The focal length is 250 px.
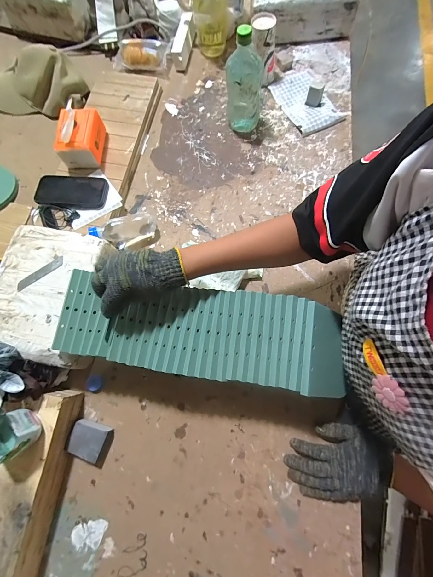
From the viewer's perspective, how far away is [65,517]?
471mm

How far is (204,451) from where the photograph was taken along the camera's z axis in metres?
0.488

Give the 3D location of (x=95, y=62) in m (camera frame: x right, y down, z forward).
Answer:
(-0.410, -0.762, 0.850)

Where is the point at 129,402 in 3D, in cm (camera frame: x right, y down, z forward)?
(-17.9, 23.5, 52.1)

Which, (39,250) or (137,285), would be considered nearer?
(137,285)

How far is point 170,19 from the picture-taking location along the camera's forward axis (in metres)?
0.810

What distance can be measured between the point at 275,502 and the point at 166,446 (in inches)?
8.77

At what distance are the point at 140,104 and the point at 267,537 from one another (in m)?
1.052

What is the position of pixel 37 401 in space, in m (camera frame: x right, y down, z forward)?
(-0.329, 0.208, 0.464)

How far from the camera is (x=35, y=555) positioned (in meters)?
0.434

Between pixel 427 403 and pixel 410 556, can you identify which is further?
pixel 410 556

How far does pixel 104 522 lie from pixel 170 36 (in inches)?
50.84

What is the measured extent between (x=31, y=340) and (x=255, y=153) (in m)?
0.676

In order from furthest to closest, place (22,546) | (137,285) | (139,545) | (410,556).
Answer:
(410,556) → (139,545) → (22,546) → (137,285)

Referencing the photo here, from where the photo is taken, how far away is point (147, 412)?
513mm

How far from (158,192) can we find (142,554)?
760 mm

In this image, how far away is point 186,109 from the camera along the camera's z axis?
0.756m

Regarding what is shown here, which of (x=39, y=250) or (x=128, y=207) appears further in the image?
(x=128, y=207)

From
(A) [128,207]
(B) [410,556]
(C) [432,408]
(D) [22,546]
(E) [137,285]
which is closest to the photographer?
(C) [432,408]

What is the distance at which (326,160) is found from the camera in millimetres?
640

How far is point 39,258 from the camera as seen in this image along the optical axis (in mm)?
511

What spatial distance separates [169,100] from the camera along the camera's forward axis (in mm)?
770

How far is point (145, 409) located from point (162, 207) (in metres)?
0.478
